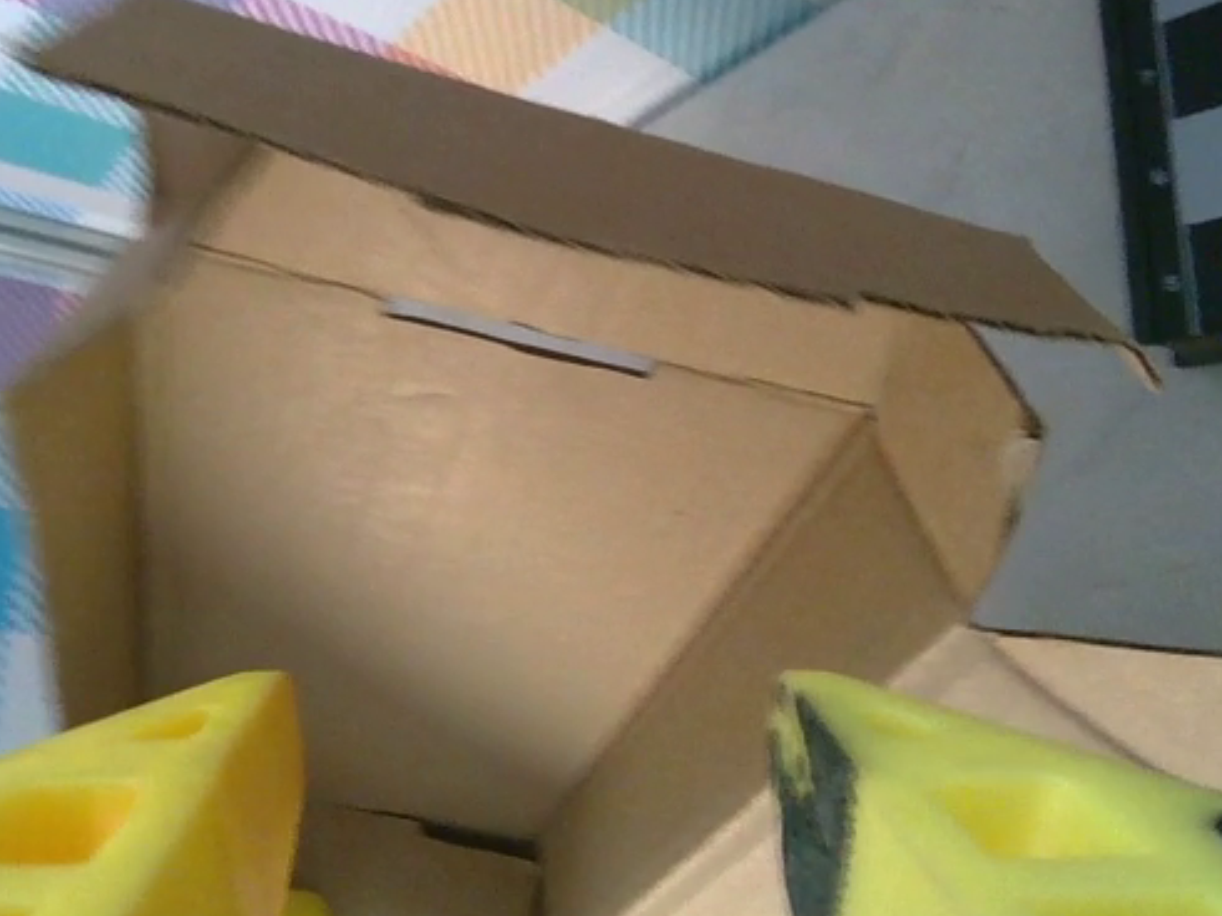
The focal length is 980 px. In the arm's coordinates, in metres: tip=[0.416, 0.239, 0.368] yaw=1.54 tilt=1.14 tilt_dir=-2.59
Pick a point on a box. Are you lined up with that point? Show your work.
Box: at (508, 419)
Spot straight below the gripper: (1110, 734)
Error right in the picture ~ -0.087 m
Error up in the picture ~ 0.069 m
Picture right, in the arm's axes = (cos(yaw), sin(yaw)) = (cos(1.54), sin(1.54)) = (0.031, 1.000)
Picture up, in the arm's axes = (-sin(yaw), cos(yaw)) = (-1.000, 0.031)
Move = error right * picture right + error up * picture up = -0.087 * (0.031, 1.000) + 0.069 * (-1.000, 0.031) = (-0.072, -0.085) m
Target = tip + move = (0.416, 0.239) + (-0.072, -0.085) = (0.344, 0.154) m
Length of the move = sqrt((-0.072)**2 + (-0.085)**2) = 0.111 m
Lined up (within 0.02 m)? 0.111 >= 0.02, so no
